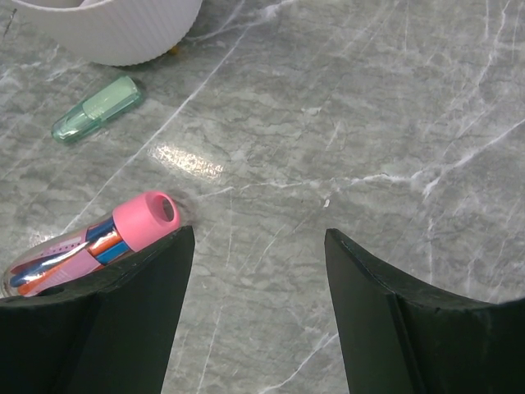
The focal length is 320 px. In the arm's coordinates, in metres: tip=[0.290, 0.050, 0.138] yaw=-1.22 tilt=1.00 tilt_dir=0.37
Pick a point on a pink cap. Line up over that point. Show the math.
Pink cap: at (144, 219)
Spot straight below the gripper: (269, 236)
Gap right in the image ≈ -0.091 m
Gap up in the image ≈ 0.012 m
Image right, in the arm's axes = (cos(yaw), sin(yaw)) = (cos(-1.22), sin(-1.22)) = (0.344, -0.939)
Image up, in the arm's axes = (-sin(yaw), cos(yaw)) = (0.939, 0.344)
Move = gap right * image right + gap up * image up = -0.091 * (0.344, -0.939) + 0.012 * (0.939, 0.344) = (-0.020, 0.090) m
Target = tip + move = (0.290, 0.050) + (-0.020, 0.090) = (0.270, 0.140) m
Distance to move = sqrt((-0.020)^2 + 0.090^2) = 0.092 m
Already lined up (within 0.02 m)? 0.092 >= 0.02, so no
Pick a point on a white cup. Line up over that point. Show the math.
White cup: at (108, 32)
Spot straight below the gripper: (269, 236)
Gap right in the image ≈ -0.108 m
Gap up in the image ≈ 0.141 m
Image right, in the arm's axes = (cos(yaw), sin(yaw)) = (cos(-1.22), sin(-1.22)) = (0.344, -0.939)
Image up, in the arm's axes = (-sin(yaw), cos(yaw)) = (0.939, 0.344)
Move = gap right * image right + gap up * image up = -0.108 * (0.344, -0.939) + 0.141 * (0.939, 0.344) = (0.095, 0.150) m
Target = tip + move = (0.290, 0.050) + (0.095, 0.150) = (0.385, 0.200) m
Distance to move = sqrt(0.095^2 + 0.150^2) = 0.178 m
Already lined up (within 0.02 m)? 0.178 >= 0.02, so no
